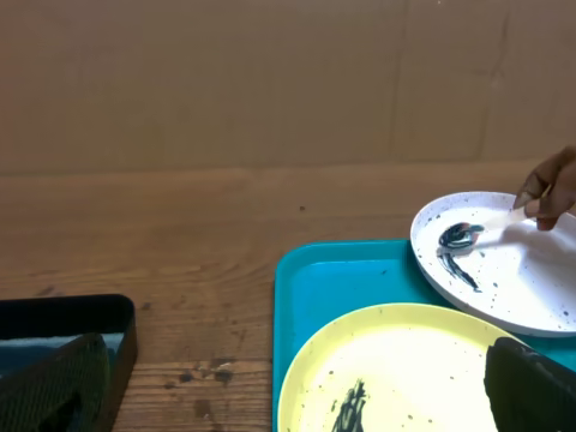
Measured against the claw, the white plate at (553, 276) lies right.
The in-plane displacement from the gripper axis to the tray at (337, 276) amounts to 1.5 inches to the right and 5.7 inches down.
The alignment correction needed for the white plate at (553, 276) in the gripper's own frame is 9.3 inches to the right and 5.2 inches down.
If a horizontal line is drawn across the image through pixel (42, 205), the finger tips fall below it.
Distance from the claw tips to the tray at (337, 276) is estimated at 11.2 inches.
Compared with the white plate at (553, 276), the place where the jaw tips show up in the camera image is lower.
